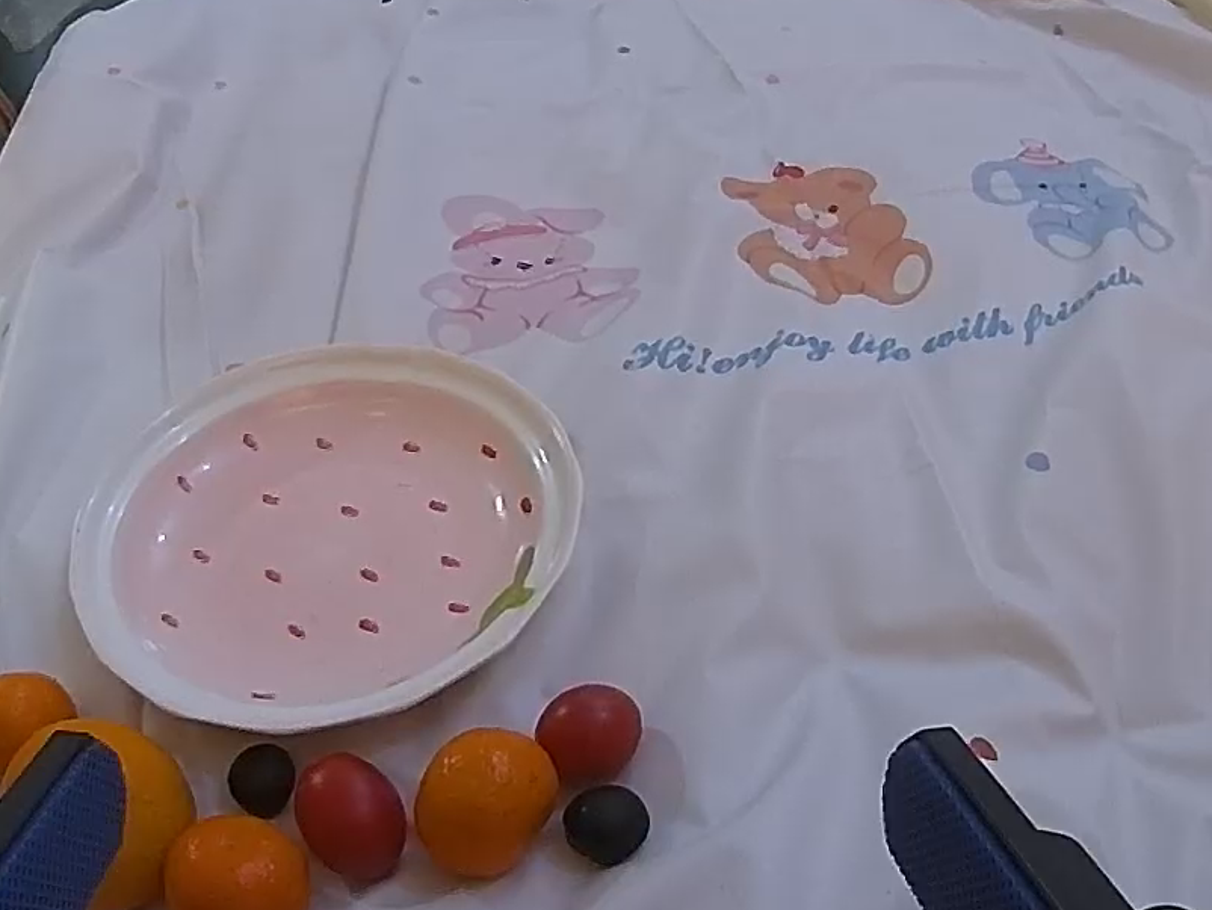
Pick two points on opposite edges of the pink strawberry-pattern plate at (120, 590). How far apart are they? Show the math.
Actual size ≈ 19.8 cm
Edges: (71, 591), (581, 484)
Size in the image = √((581 - 71)² + (591 - 484)²) = 521 px
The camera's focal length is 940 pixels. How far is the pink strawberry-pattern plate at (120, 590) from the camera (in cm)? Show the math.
Depth = focal length · actual size / size in the image = 940 · 19.8 / 521 = 35.7 cm
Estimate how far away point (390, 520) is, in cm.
37.7
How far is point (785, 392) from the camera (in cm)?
38.4
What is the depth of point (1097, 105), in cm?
55.1
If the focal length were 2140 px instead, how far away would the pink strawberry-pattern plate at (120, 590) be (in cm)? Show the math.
Depth = focal length · actual size / size in the image = 2140 · 19.8 / 521 = 81.3 cm
